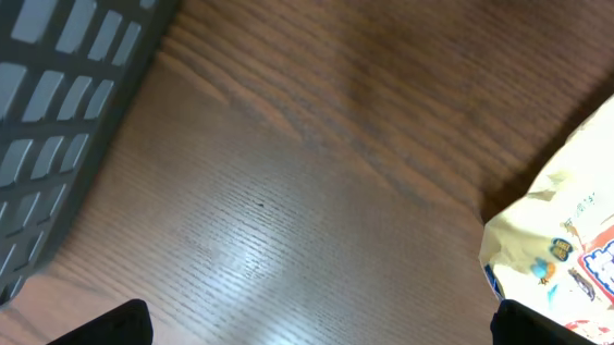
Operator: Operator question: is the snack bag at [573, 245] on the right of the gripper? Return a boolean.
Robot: true
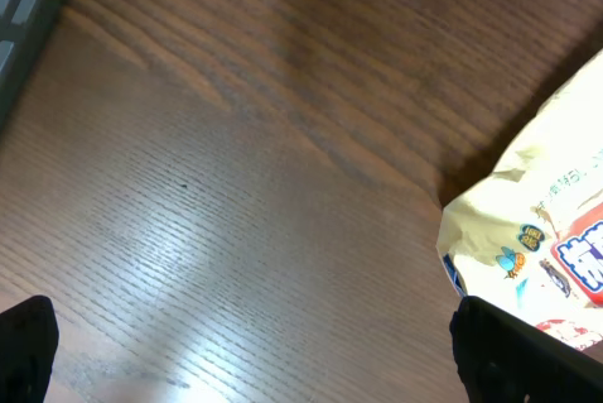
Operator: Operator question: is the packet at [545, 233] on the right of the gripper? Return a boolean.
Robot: true
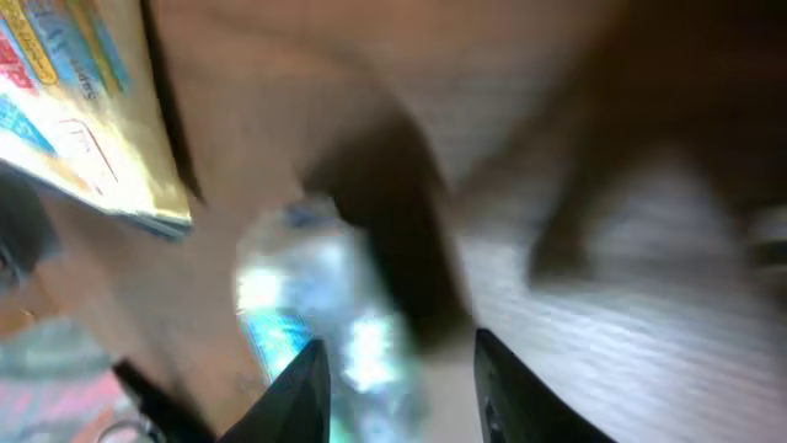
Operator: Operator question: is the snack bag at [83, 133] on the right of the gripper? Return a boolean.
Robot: false
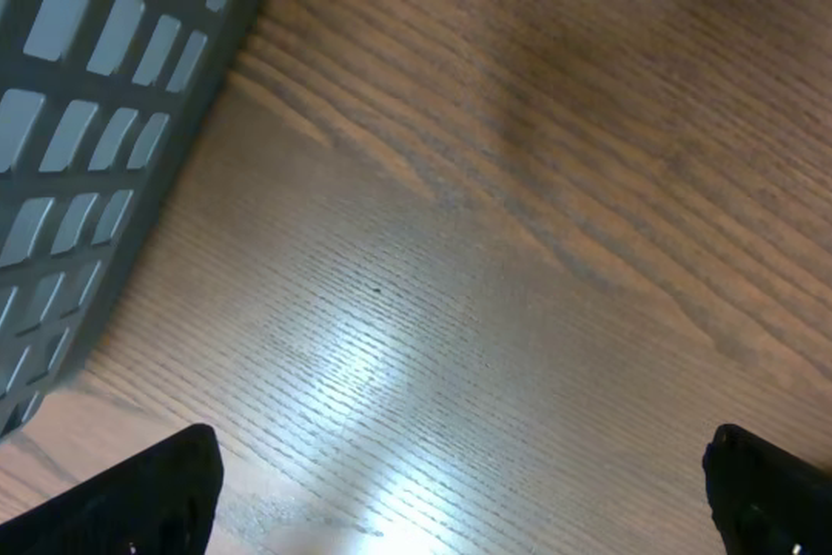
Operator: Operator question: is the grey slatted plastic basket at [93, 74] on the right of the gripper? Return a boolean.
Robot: false
